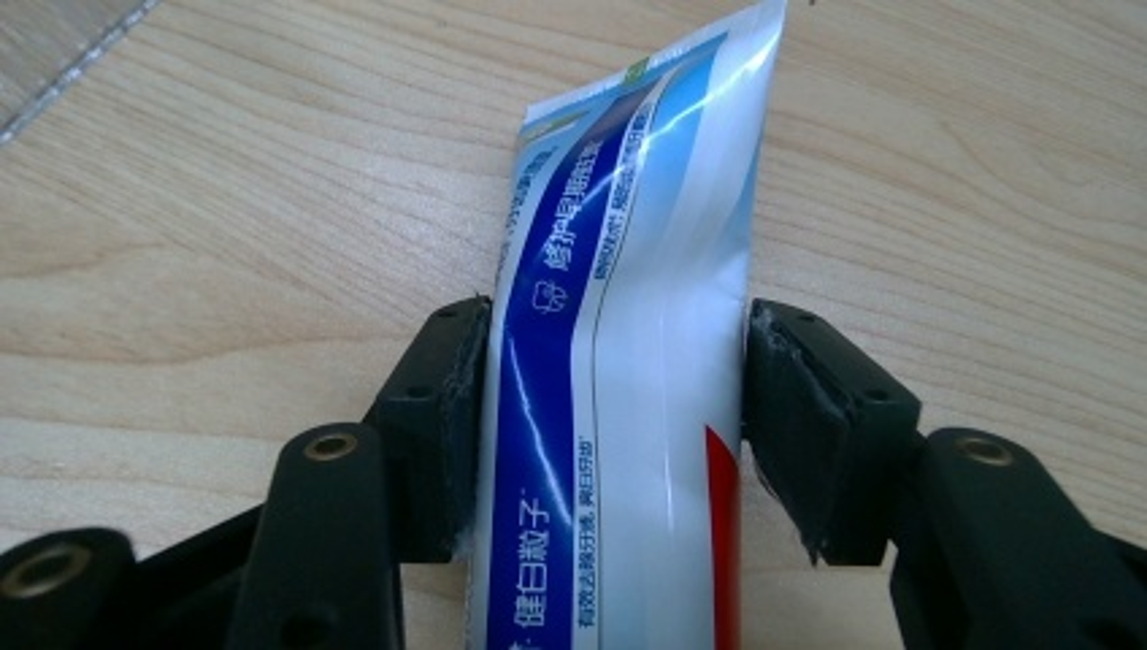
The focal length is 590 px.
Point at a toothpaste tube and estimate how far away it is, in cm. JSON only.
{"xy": [607, 532], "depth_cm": 8.0}
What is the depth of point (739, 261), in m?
0.080
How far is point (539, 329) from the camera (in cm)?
8.4
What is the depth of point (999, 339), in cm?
13.1
